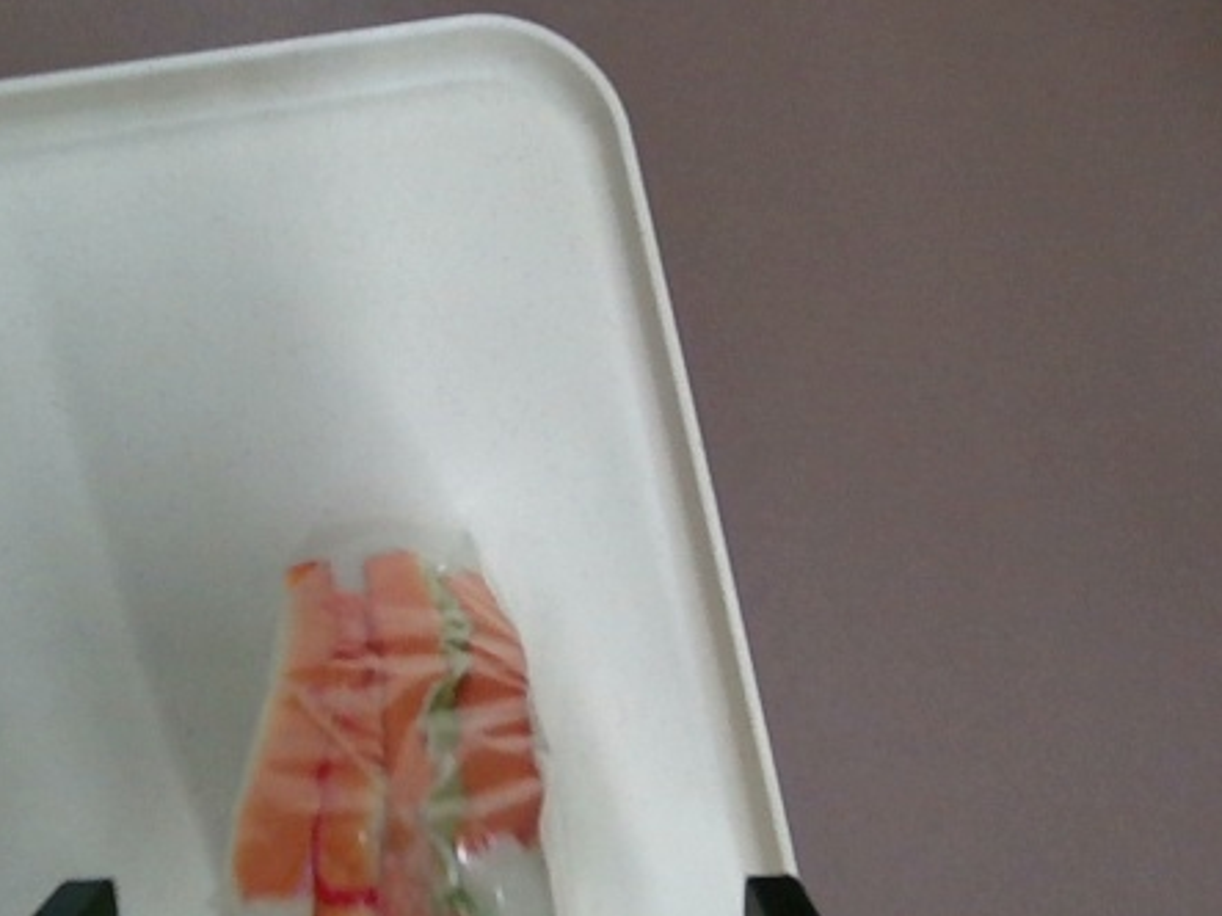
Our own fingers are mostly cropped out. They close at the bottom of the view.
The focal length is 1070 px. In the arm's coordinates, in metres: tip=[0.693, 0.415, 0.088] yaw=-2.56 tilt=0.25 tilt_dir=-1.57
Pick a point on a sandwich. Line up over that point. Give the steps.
Sandwich: pixel (401, 826)
Where the gripper would land: (433, 855)
Gap right in the image ≈ -0.005 m
Gap up in the image ≈ 0.005 m
Image right, in the arm's axes = (cos(yaw), sin(yaw)) = (cos(-2.56), sin(-2.56)) = (-0.836, -0.549)
Image up, in the arm's axes = (-sin(yaw), cos(yaw)) = (0.549, -0.836)
Move = gap right · image right + gap up · image up = -0.005 · (-0.836, -0.549) + 0.005 · (0.549, -0.836) = (0.007, -0.001) m
Target = tip + move = (0.693, 0.415) + (0.007, -0.001) = (0.700, 0.414) m
Length of the move = √(0.007² + (-0.001)²) = 0.007 m
Lined up already (within 0.02 m)? 0.007 < 0.02, so yes
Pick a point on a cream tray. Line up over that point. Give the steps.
Cream tray: pixel (166, 274)
Where the gripper would land: (433, 855)
Gap right in the image ≈ -0.056 m
Gap up in the image ≈ 0.119 m
Image right, in the arm's axes = (cos(yaw), sin(yaw)) = (cos(-2.56), sin(-2.56)) = (-0.836, -0.549)
Image up, in the arm's axes = (-sin(yaw), cos(yaw)) = (0.549, -0.836)
Move = gap right · image right + gap up · image up = -0.056 · (-0.836, -0.549) + 0.119 · (0.549, -0.836) = (0.112, -0.069) m
Target = tip + move = (0.693, 0.415) + (0.112, -0.069) = (0.805, 0.346) m
Length of the move = √(0.112² + (-0.069)²) = 0.132 m
Lined up already (within 0.02 m)? 0.132 ≥ 0.02, so no
